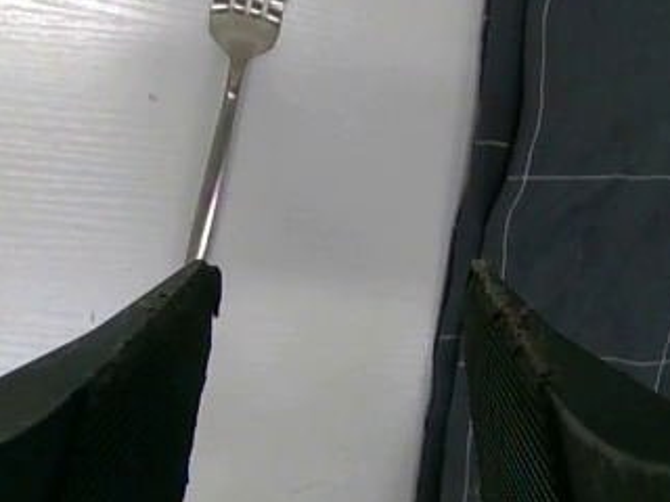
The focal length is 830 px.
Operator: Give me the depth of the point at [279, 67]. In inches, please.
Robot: 12.6 inches.
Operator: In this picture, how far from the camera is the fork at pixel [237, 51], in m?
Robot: 0.313 meters.
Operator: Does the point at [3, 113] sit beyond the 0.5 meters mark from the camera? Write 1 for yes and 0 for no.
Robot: 0
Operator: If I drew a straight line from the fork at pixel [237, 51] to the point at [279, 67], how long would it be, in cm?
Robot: 1.8 centimeters.
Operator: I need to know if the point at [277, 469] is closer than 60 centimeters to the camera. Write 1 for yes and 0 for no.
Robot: 1
